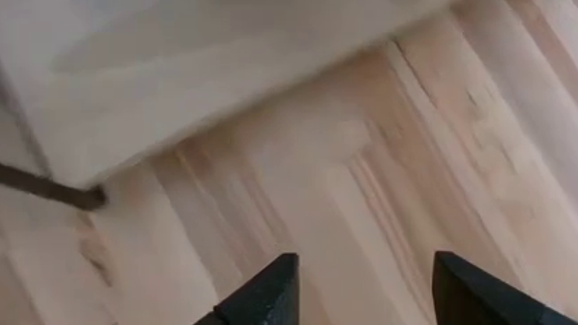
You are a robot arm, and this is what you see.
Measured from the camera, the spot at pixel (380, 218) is 27.7 cm away.
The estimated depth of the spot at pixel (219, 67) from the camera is 25.1 cm.
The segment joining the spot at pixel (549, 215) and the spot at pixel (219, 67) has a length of 22.3 cm.
